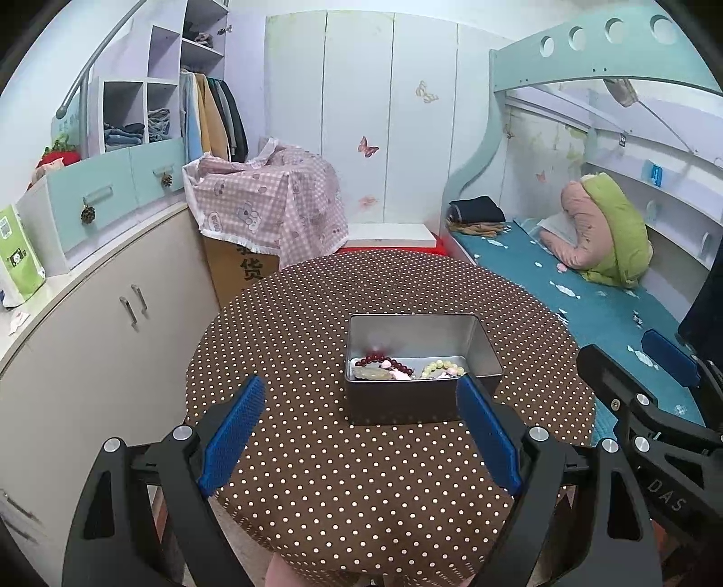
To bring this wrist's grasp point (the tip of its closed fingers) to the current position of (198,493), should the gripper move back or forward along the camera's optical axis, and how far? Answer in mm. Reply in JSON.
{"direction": "back", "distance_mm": 84}

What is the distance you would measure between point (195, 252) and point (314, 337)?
95.8 cm

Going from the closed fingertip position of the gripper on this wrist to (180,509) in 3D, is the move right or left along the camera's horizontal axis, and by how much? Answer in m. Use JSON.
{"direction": "left", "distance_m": 0.041}

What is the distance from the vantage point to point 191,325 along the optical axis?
100.9cm

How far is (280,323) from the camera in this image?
0.397 metres

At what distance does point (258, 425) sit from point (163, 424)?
854 mm

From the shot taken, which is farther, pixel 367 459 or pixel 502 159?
pixel 502 159

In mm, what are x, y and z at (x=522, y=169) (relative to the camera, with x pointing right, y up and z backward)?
(1113, 929, -1553)

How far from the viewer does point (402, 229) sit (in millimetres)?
1717

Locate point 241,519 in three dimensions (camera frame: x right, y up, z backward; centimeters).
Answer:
(-10.3, -18.4, -16.7)

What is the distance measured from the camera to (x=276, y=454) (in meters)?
0.228

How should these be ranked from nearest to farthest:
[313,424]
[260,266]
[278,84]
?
[313,424] → [260,266] → [278,84]

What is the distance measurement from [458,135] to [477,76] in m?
0.468

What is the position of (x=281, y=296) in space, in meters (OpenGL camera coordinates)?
(-0.138, 0.010, -0.460)

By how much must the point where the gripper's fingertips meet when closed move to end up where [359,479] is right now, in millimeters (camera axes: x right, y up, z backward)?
(-3, -122, -81)

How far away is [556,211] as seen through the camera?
65.84 inches

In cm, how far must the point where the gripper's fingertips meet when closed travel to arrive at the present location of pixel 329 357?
21.9

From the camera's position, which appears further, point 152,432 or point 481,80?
point 481,80

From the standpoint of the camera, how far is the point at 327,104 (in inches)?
53.74

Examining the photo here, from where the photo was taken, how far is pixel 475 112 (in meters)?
1.372

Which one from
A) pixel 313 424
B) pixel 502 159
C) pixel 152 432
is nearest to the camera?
pixel 313 424

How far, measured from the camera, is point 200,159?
0.884 metres

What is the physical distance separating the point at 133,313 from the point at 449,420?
878mm

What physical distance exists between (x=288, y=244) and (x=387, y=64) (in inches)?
51.31

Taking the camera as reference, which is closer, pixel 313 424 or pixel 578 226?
pixel 313 424

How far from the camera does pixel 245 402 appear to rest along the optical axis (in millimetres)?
91

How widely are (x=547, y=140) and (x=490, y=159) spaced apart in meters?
0.530
